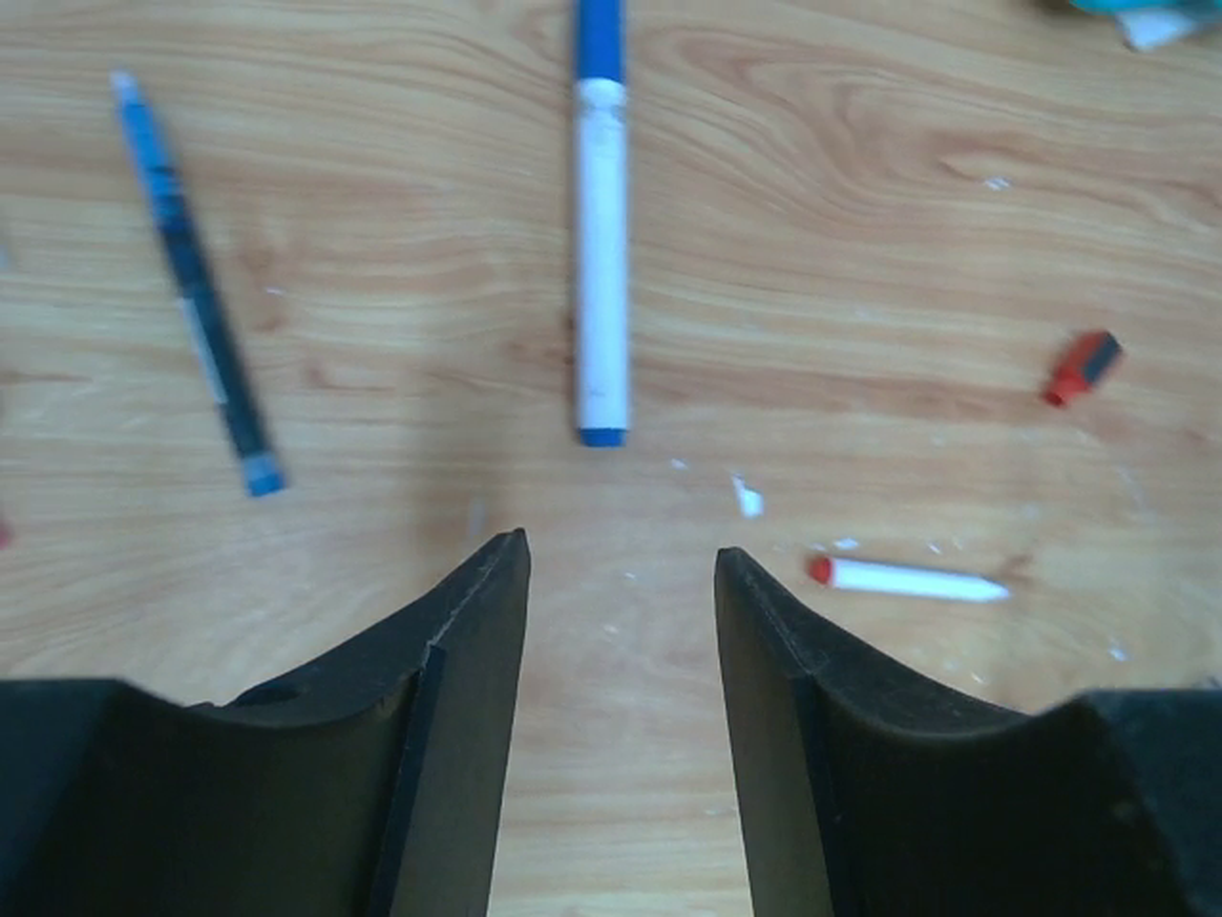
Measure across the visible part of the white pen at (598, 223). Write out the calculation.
Actual span ≈ 1.5 cm
Opposite edges: (577, 223), (627, 223)
Span in the image = 627 - 577 = 50 px
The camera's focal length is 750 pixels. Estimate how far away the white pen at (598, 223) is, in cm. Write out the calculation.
Distance from the camera = focal length × actual span / span in the image = 750 × 1.5 / 50 = 22.5 cm
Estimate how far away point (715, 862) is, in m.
0.255
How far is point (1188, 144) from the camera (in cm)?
31.3
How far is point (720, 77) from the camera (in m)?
0.253
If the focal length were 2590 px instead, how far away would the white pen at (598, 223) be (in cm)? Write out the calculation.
Distance from the camera = focal length × actual span / span in the image = 2590 × 1.5 / 50 = 77.7 cm
